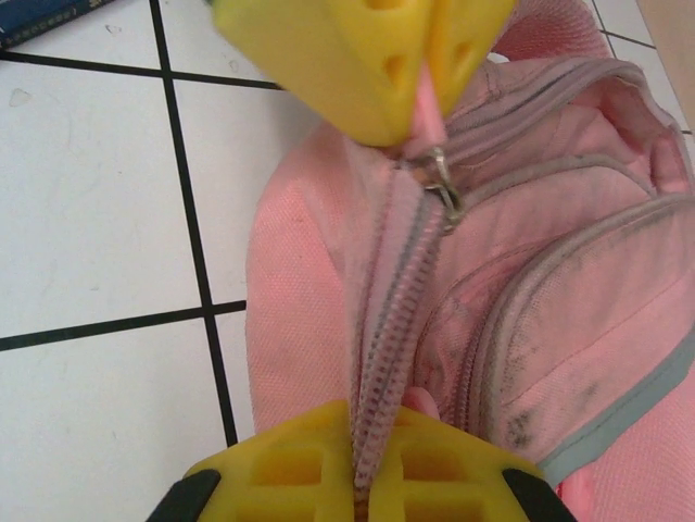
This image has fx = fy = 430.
(1) Sliding the camera sideways to get the blue book near column 25, row 19 out of the shot quickest, which way should it move, left or right?
Solution: right
(2) Sharing only one half of the picture, left or right, which half would mostly show the backpack near column 529, row 298?
Solution: right
(3) Which direction in the camera image, right or left, would you advise sending the gripper so it ends up nearer the blue book near column 25, row 19?
Solution: left
